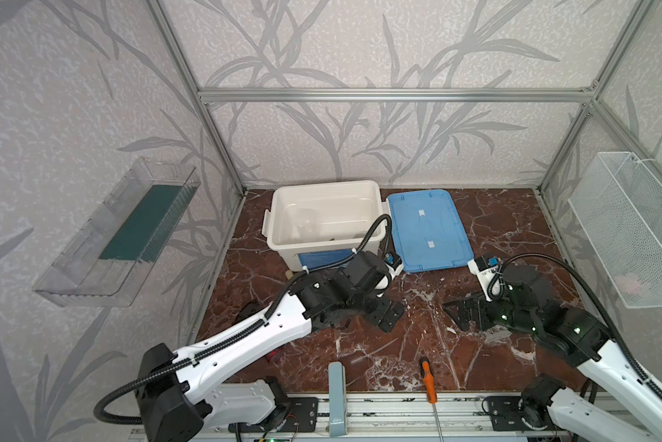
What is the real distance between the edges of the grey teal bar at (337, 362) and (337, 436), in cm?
15.0
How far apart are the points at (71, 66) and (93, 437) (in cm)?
72.3
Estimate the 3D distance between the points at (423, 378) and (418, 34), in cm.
89.6
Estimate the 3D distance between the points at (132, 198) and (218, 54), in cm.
45.2
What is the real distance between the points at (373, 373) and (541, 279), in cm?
49.8
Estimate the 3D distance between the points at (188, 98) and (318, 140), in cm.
40.3
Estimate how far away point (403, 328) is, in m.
0.892
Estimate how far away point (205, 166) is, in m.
1.045
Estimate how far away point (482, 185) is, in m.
1.283
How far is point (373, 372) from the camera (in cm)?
81.6
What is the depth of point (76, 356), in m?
0.606
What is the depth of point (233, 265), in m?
1.020
